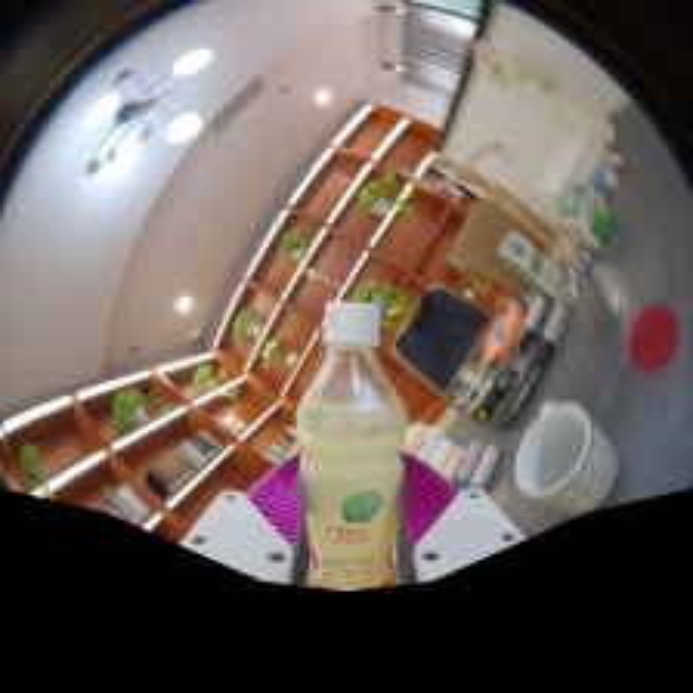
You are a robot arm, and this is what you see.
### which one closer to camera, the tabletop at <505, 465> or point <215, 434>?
tabletop at <505, 465>

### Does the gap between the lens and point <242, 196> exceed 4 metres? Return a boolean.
False

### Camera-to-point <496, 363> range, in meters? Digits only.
0.40

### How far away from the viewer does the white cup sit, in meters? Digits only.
0.16

